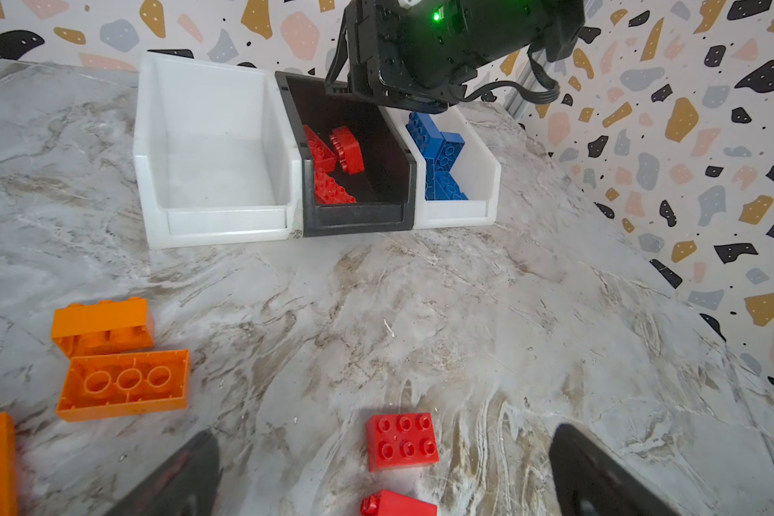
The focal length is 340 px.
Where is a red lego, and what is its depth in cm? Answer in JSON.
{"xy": [401, 439], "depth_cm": 24.3}
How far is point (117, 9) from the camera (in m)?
0.389
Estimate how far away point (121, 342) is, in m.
0.229
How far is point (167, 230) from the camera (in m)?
0.261
